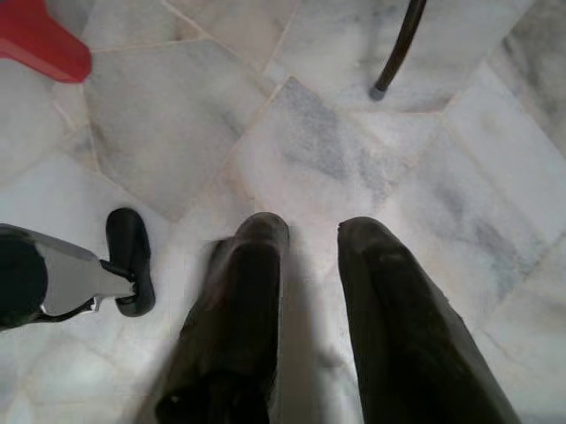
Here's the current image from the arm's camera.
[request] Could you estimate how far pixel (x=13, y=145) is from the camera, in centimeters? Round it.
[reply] About 62 centimeters
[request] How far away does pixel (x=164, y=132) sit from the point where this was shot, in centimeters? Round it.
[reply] About 62 centimeters
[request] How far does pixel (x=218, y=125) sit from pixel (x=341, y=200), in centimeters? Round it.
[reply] About 25 centimeters
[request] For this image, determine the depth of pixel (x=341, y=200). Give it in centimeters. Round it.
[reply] About 63 centimeters
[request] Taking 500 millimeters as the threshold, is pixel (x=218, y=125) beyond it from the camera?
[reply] Yes
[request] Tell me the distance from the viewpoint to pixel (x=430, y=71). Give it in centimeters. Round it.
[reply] About 61 centimeters
